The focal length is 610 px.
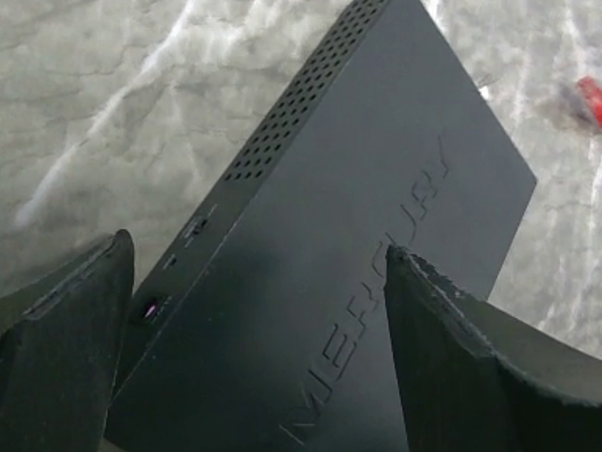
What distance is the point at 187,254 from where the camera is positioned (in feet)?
0.52

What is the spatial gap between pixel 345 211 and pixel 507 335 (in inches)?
3.42

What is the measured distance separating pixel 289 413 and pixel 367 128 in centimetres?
8.4

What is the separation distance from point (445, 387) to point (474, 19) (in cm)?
20.2

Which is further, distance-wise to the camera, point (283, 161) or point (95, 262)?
point (283, 161)

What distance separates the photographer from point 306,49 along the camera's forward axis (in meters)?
0.20

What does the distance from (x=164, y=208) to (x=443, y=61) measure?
0.356 feet

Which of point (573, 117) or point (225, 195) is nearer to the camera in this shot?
point (225, 195)

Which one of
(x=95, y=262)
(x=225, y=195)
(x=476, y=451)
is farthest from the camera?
(x=225, y=195)

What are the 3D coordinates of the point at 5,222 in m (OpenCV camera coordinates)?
(-0.070, -0.001, 0.142)

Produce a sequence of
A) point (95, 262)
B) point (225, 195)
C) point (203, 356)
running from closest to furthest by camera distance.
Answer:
1. point (95, 262)
2. point (203, 356)
3. point (225, 195)

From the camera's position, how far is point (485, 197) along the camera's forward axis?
21.5 cm

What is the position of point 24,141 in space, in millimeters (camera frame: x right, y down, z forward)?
(-67, -21, 145)

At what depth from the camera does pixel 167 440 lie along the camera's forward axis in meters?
0.14

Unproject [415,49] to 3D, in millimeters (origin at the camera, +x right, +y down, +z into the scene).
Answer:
(38, -58, 199)

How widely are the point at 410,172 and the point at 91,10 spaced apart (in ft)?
0.34

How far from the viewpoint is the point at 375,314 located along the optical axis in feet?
0.59

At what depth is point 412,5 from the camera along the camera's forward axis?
19.9 centimetres

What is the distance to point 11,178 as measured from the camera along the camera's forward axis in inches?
5.62

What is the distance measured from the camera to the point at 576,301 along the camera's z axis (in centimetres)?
30.8

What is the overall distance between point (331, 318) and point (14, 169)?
9.0 cm

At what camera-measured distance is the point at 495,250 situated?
0.22m

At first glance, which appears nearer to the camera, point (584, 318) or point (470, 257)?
point (470, 257)
